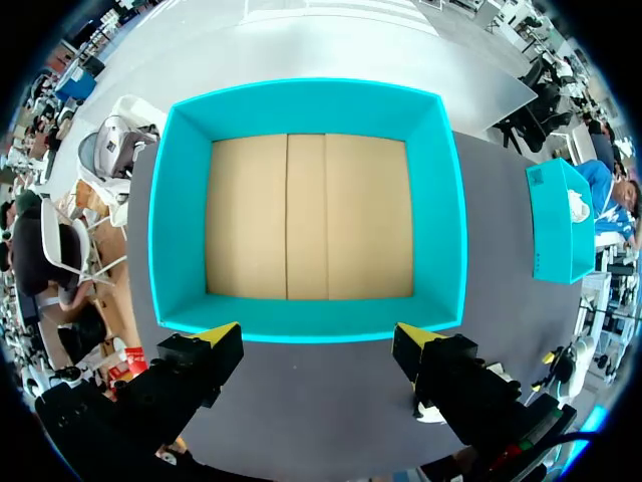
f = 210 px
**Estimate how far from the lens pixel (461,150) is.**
34.0 centimeters

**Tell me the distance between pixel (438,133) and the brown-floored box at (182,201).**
37.1 centimeters

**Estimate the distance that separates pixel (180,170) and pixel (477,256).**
54.7 centimeters

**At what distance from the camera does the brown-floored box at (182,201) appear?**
25.9 centimeters

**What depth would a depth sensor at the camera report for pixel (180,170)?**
24.5 centimeters

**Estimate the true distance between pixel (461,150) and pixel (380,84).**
26.5 centimeters

